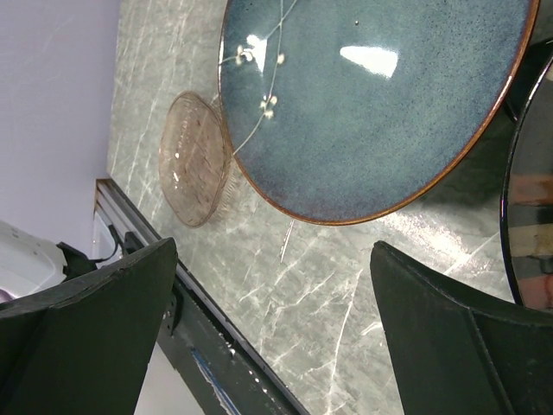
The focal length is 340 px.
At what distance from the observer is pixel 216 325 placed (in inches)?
15.91

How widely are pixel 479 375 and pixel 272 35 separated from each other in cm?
24.6

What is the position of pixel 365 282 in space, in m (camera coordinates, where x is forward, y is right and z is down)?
(0.248, 0.060, 0.056)

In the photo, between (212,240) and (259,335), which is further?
(212,240)

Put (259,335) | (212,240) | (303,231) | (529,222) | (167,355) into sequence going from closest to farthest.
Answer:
(529,222) → (303,231) → (259,335) → (212,240) → (167,355)

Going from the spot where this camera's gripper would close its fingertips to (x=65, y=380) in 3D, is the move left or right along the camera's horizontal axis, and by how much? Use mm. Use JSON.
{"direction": "left", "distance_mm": 44}

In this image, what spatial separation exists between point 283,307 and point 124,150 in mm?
435

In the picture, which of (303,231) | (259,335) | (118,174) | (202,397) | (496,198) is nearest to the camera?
(496,198)

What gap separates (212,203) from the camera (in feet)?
1.263

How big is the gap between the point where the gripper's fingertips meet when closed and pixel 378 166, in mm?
82

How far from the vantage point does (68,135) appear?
0.632 metres

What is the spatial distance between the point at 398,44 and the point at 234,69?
5.24 inches

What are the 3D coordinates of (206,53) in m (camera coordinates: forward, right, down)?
(0.384, -0.088, -0.173)

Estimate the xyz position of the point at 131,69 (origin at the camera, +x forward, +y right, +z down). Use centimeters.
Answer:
(54.7, -24.6, -22.1)

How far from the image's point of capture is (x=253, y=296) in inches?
13.67

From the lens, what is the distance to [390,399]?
0.238 meters

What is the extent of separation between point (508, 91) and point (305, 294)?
213mm

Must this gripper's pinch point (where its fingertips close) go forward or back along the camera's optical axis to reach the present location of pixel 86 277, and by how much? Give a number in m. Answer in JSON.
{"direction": "back", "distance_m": 0.051}

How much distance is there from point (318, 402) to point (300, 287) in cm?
9.9

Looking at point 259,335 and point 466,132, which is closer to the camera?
point 466,132

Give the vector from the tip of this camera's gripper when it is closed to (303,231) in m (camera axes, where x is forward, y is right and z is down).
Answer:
(0.141, 0.023, 0.003)

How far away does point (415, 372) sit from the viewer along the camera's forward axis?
98 millimetres

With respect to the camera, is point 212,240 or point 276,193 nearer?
point 276,193

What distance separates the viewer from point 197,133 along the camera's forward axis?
0.405 meters

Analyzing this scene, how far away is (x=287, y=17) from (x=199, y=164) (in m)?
0.214

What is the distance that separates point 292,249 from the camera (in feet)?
0.990

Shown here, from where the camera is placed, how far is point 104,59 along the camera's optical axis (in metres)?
0.608
